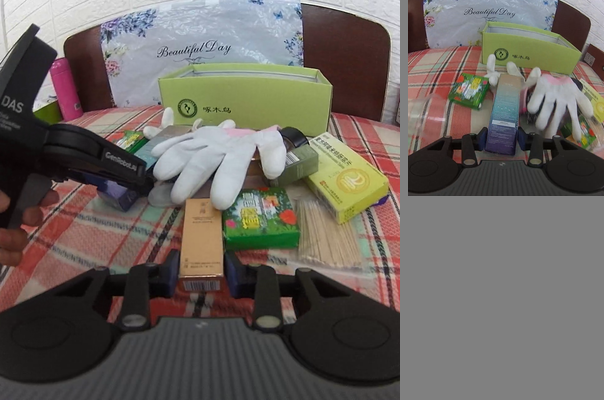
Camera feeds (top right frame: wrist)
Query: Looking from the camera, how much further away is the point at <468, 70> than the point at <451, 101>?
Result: About 2.5 in
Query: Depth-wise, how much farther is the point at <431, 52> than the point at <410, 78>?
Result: About 3.8 in
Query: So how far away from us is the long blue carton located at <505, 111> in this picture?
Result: About 5.9 in
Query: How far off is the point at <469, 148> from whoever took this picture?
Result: About 2.9 in
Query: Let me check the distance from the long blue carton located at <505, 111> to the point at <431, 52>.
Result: About 14.1 in
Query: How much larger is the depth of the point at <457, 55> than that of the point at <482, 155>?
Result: About 6.4 in
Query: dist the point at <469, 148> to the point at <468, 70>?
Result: About 8.6 in
